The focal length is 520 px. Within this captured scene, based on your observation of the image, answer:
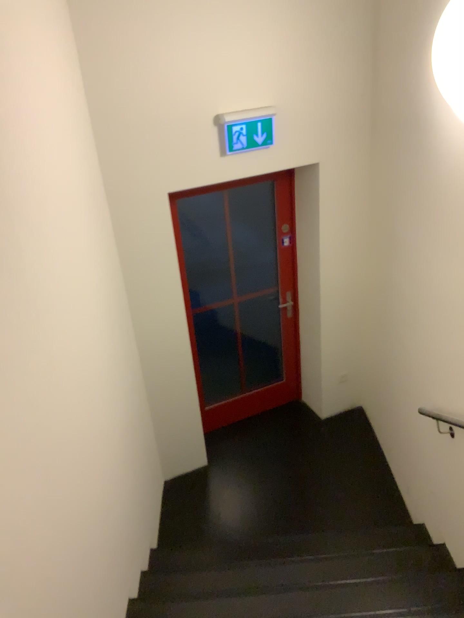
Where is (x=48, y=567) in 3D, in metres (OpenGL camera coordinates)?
(-0.56, -0.82, -1.60)

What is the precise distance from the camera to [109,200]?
2.87 meters

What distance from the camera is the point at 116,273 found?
2.96 metres

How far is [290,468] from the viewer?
3.84 meters

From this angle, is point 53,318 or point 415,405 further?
point 415,405

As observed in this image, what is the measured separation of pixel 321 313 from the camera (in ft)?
13.0

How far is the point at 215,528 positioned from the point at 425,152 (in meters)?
2.58

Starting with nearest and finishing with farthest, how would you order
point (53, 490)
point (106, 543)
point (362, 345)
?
point (53, 490) → point (106, 543) → point (362, 345)

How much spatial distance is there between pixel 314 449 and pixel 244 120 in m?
2.48

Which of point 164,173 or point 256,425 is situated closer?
point 164,173

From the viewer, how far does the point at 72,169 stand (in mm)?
2264

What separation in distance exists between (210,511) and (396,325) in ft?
5.79

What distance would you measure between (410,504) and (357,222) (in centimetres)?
188

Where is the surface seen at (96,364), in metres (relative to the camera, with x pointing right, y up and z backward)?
(-0.61, -0.28, -2.35)

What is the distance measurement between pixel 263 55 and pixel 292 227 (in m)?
1.16

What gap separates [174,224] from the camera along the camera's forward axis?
3.11m

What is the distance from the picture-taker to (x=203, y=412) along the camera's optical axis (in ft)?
13.6

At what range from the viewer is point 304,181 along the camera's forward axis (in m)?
3.45

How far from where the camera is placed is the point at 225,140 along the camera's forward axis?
300 cm

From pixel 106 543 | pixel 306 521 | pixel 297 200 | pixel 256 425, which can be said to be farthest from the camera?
pixel 256 425

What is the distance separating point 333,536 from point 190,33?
9.67 ft

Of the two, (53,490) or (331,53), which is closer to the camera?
(53,490)

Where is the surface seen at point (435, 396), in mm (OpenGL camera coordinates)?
(1049, -482, -2666)
